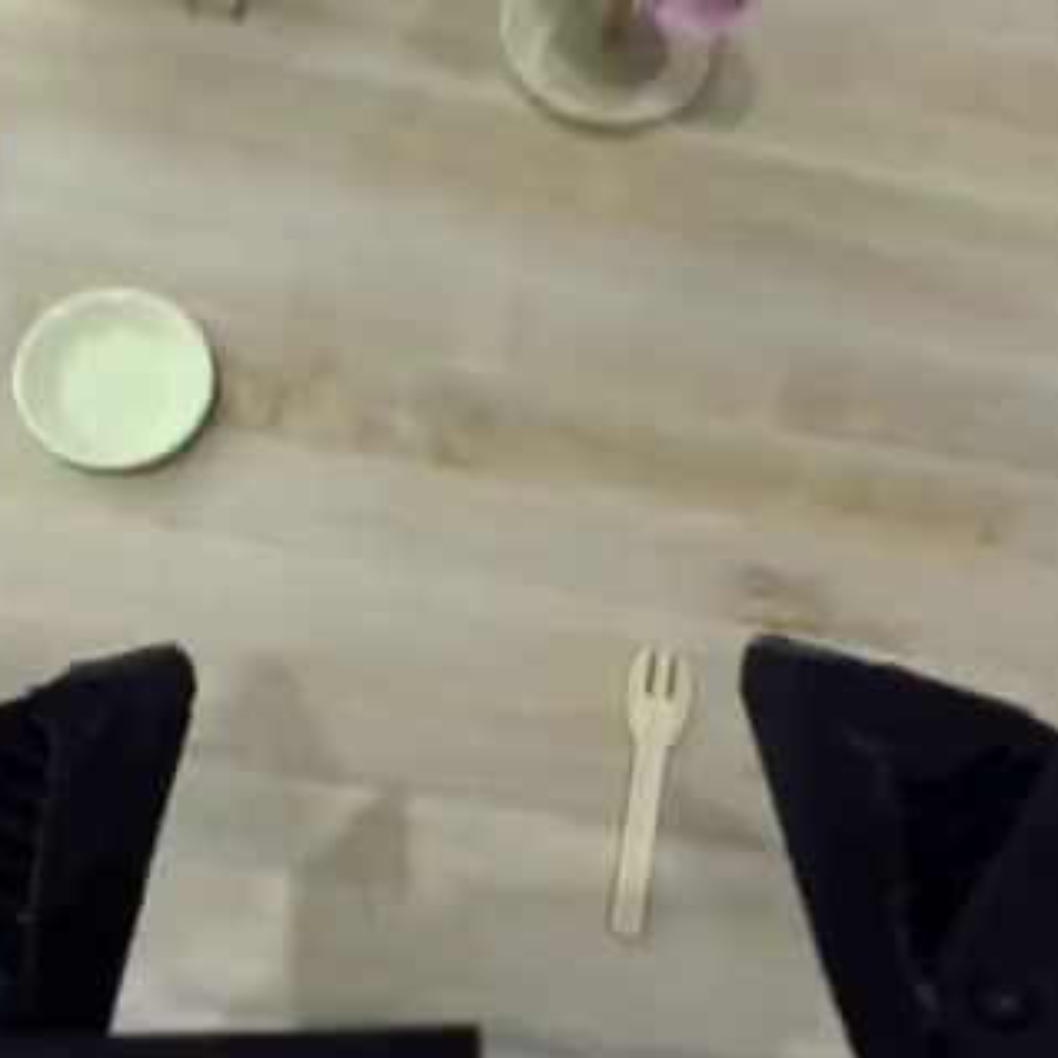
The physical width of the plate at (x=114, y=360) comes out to 3.1 inches.
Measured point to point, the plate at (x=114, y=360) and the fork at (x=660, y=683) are 10.2 inches apart.
